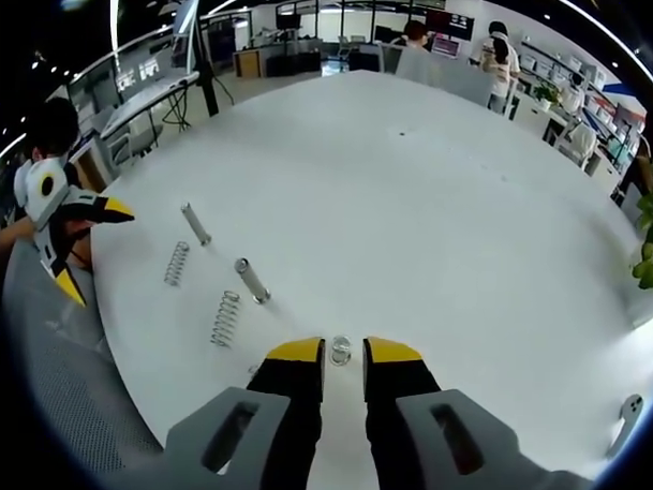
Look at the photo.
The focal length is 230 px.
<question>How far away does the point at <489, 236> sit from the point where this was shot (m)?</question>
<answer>0.240 m.</answer>
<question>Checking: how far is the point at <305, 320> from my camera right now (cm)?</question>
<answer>19.1 cm.</answer>
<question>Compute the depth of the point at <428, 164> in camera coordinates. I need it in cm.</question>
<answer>33.3 cm.</answer>
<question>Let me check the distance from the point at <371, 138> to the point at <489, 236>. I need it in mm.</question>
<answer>267 mm.</answer>
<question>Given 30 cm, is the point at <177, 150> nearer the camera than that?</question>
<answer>Nope.</answer>
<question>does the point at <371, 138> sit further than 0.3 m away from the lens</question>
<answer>Yep.</answer>
